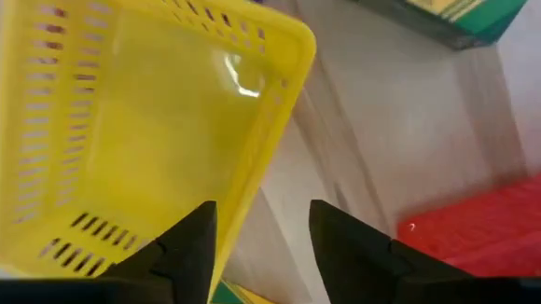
> Tell me whether the yellow basket near (147, 85) sits left of the fingers. Return a boolean.
True
> Looking down the gripper's axis, how far ahead of the tips is the yellow basket near (147, 85)? Round it.
8 centimeters.
> Please report the up or down distance, in the wrist camera image, between the gripper's pointing line and the yellow basket near (147, 85). Round it.
4 centimeters up.
